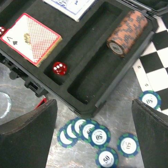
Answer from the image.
Q1. Q: how far are the fingertips from the case at (x=88, y=84)? Report lengths in centimetres. Tell me briefly.
A1. 11.2 centimetres.

